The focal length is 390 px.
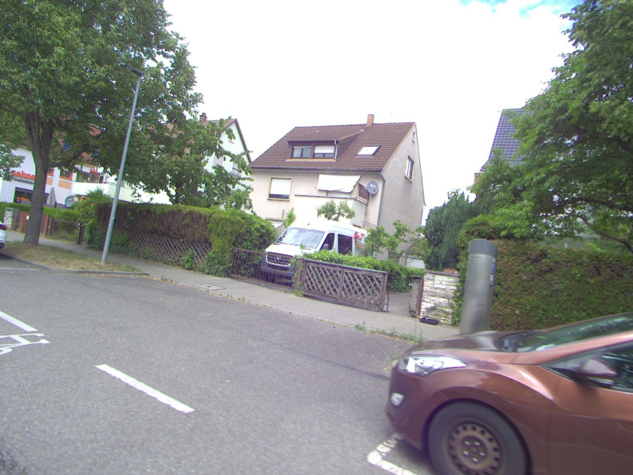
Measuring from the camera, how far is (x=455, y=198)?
12.1m

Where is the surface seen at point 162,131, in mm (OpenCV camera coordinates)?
(-5828, -3860, 15096)

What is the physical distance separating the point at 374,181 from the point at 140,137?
47.5 ft

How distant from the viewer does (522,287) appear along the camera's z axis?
8.10m

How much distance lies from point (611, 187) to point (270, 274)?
9.88m

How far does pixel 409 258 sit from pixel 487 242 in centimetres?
1688

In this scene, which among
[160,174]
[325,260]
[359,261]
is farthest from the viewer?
[160,174]

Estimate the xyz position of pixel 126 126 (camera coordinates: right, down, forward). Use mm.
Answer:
(-6299, -3538, 13259)

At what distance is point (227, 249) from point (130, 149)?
471cm

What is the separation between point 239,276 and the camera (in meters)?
13.7

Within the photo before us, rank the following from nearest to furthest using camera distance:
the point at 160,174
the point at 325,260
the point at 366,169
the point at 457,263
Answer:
the point at 457,263
the point at 325,260
the point at 160,174
the point at 366,169

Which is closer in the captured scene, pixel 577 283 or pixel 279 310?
pixel 577 283

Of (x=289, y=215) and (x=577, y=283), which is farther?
(x=289, y=215)

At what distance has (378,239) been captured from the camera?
16489 mm

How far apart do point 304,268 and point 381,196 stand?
14149 millimetres

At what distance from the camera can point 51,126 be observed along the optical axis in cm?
1379

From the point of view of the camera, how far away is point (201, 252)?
1406 cm

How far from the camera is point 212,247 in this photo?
13638mm

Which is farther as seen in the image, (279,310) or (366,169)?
(366,169)

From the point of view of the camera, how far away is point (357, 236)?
16392mm

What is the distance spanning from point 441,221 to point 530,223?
322 cm

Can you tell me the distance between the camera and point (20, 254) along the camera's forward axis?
12.0 metres

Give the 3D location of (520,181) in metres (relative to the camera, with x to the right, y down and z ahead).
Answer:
(4.87, -1.27, 9.20)
